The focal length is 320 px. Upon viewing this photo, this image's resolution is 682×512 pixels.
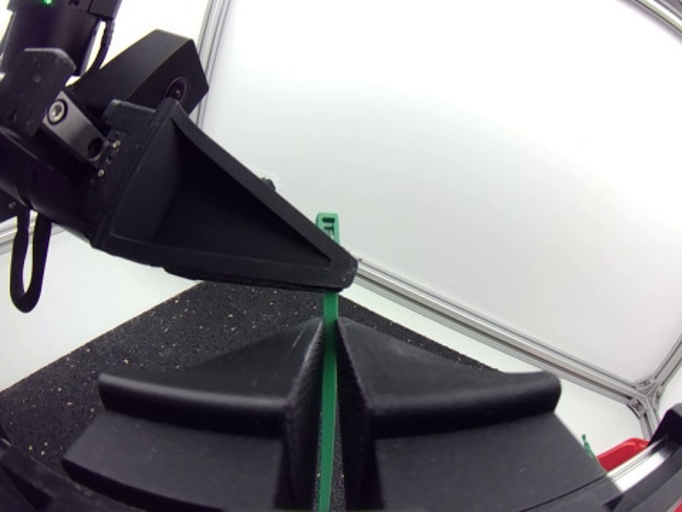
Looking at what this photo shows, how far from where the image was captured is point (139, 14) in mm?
449

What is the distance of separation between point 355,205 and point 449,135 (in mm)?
238

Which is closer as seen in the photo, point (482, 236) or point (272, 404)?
point (272, 404)

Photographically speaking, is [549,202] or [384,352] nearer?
[384,352]

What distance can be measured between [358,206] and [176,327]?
421mm

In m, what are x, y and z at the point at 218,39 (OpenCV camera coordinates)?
(-0.315, -0.554, 0.650)

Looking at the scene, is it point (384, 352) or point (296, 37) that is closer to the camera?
point (384, 352)

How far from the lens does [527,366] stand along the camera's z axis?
0.546 metres

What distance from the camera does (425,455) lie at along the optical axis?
37 millimetres

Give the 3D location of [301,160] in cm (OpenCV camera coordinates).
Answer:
(-8.5, -20.9, 68.1)

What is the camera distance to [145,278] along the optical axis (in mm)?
486

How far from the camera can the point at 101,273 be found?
45.0 centimetres

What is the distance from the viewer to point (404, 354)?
65mm

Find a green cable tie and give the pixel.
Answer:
(327, 373)

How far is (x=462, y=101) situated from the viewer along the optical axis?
0.501 metres

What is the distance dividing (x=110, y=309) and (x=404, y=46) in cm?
67.7

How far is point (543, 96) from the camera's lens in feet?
1.415

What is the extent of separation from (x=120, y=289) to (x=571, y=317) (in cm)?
84.1
